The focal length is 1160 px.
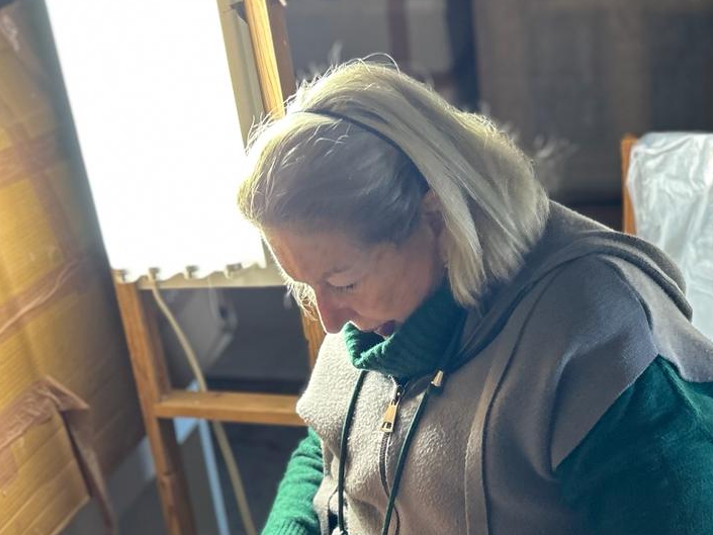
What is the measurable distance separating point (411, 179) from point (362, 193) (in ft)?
0.17

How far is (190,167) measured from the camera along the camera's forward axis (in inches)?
57.2

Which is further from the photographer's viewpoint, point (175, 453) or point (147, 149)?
point (175, 453)

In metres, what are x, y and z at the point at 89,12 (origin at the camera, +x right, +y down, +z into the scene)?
(-0.30, -0.30, 1.41)

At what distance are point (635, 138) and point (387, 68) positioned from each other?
27.5 inches

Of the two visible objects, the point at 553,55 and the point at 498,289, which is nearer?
the point at 498,289

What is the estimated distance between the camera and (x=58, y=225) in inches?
68.8

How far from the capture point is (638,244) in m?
1.11

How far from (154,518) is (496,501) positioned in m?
1.31

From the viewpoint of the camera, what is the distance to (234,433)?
2.64m

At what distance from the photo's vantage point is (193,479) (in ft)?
7.27

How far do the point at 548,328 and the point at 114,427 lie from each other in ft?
3.16

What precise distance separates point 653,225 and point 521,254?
1.68 ft

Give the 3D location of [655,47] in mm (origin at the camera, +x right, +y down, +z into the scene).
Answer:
(515, -381, 1952)

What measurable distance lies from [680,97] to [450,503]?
1126 mm

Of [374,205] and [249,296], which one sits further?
[249,296]

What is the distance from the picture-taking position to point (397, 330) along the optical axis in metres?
1.12

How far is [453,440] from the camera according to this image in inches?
42.6

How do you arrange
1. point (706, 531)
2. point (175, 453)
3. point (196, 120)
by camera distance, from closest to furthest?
1. point (706, 531)
2. point (196, 120)
3. point (175, 453)

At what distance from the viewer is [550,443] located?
101cm

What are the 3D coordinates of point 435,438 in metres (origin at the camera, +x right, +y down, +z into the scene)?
(0.08, 0.16, 1.10)

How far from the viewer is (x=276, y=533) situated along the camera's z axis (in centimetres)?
134

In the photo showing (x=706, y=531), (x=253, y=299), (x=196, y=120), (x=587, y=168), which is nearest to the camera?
(x=706, y=531)
